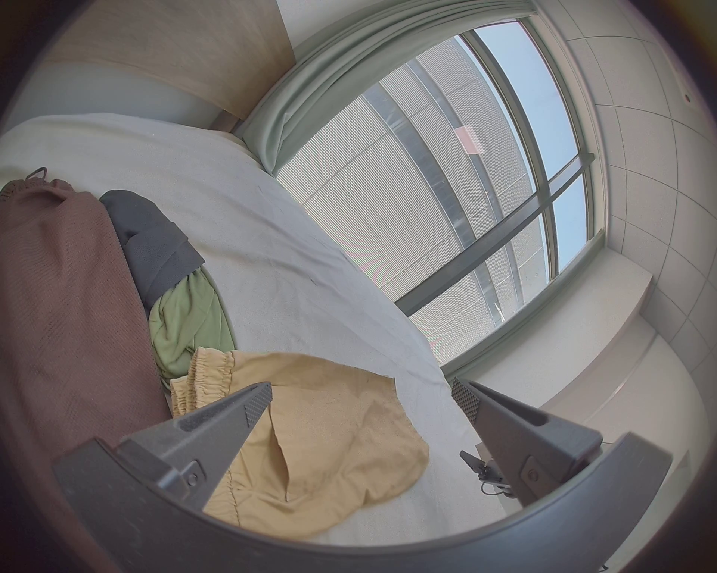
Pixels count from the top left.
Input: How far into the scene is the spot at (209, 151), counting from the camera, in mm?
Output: 408 millimeters
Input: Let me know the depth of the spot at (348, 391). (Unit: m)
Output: 0.326 meters
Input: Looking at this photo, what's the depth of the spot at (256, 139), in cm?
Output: 68.8 centimeters
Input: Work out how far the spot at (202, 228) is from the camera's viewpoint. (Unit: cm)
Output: 26.4 centimeters
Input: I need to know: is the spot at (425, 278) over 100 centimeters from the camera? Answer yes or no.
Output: yes
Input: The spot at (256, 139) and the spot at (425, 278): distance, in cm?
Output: 142.0 centimeters
